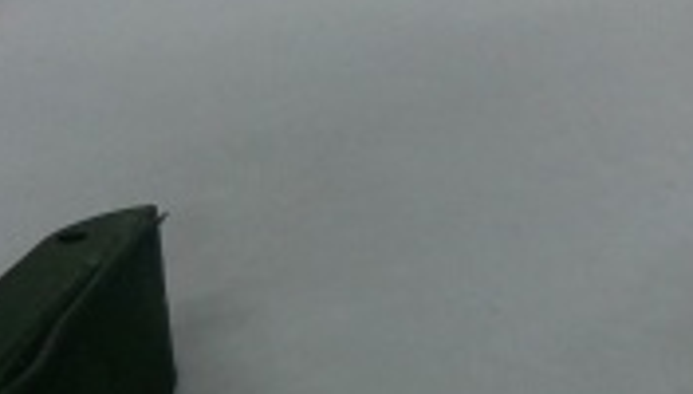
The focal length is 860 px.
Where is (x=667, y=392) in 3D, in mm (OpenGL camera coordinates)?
(39, -23, -99)

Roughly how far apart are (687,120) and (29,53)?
0.322ft

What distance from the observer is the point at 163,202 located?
11.9 centimetres

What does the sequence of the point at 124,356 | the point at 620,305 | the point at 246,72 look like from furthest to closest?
the point at 246,72
the point at 620,305
the point at 124,356

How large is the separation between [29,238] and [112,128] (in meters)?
0.019

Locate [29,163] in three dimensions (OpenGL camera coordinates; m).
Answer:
(-0.044, 0.005, -0.124)

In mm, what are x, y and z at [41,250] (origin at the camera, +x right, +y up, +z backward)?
(-29, -5, -84)

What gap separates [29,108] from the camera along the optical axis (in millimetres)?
128

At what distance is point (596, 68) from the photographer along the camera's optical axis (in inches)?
4.85

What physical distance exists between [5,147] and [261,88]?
37mm

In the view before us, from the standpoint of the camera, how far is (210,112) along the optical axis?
12.5 centimetres

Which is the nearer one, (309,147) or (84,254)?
(84,254)

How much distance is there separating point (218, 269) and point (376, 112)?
32 mm

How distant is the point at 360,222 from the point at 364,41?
1.21 inches

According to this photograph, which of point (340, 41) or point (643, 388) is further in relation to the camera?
point (340, 41)

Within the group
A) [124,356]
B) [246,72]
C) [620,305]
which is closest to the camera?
[124,356]

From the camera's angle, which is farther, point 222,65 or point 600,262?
point 222,65

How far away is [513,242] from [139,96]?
58 millimetres

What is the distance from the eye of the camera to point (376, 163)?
11.9 centimetres

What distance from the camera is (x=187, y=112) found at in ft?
0.412

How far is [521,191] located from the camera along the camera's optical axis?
0.376ft

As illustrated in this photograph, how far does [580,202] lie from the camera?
4.44 inches

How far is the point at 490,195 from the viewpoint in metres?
0.115
